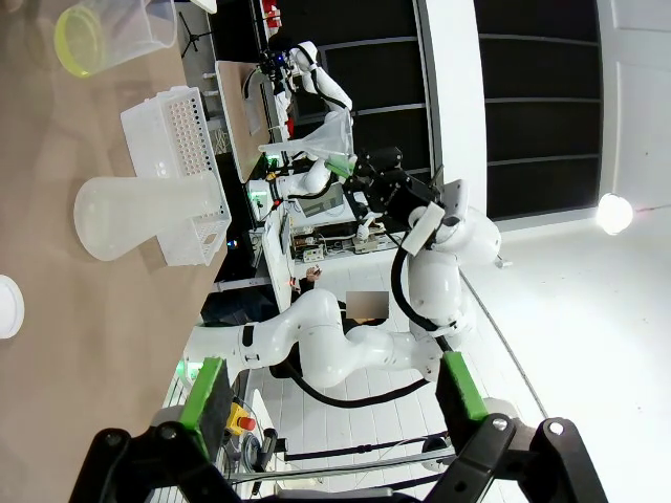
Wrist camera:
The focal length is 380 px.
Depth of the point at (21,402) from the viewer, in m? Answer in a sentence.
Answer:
In this image, the depth of the point at (21,402) is roughly 0.230 m.
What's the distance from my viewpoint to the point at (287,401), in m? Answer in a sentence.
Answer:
In camera coordinates, the point at (287,401) has a depth of 3.125 m.
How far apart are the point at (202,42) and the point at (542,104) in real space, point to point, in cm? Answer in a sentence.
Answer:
The actual distance between the point at (202,42) and the point at (542,104) is close to 444.5 cm.
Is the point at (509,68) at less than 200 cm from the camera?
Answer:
No.
